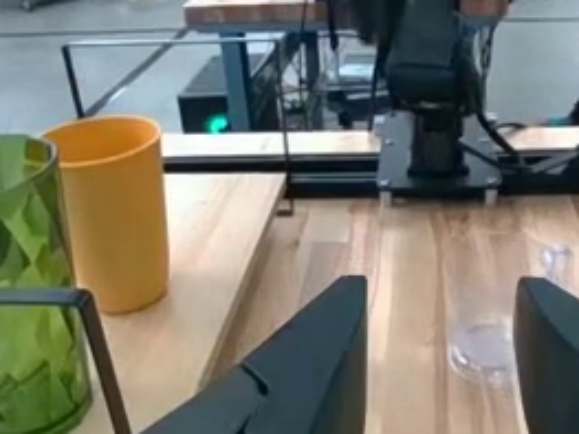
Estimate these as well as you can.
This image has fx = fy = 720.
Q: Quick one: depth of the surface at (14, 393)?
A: 405mm
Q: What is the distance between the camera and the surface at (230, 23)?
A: 1721mm
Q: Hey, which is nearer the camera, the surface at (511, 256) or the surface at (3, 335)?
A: The surface at (3, 335)
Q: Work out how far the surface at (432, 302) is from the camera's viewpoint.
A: 575mm
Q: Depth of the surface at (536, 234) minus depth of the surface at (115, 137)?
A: 136mm
